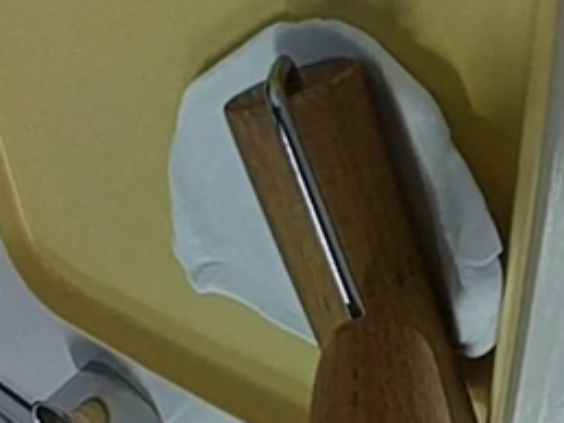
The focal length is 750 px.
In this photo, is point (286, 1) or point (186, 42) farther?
point (186, 42)

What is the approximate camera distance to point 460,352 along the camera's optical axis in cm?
16.5

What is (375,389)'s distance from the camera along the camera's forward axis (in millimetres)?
121

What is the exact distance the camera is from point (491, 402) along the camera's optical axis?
17.9cm

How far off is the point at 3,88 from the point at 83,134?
0.159 feet

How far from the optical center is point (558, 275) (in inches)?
6.30

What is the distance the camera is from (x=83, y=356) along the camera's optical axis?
35.7cm

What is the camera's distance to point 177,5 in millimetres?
189

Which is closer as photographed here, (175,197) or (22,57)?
(175,197)

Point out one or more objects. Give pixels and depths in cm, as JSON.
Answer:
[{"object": "dough", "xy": [225, 206], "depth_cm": 20.5}]

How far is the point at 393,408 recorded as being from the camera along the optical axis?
0.116 meters

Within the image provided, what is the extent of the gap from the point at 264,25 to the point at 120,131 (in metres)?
0.078

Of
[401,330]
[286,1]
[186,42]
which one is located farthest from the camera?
[186,42]

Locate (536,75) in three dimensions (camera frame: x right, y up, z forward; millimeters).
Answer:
(47, 26, 133)

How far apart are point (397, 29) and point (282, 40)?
0.027 metres

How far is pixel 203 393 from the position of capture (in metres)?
0.273

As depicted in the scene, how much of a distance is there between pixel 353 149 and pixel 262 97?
21 millimetres

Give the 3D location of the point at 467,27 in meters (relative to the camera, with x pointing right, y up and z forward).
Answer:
(0.036, 0.036, 0.142)
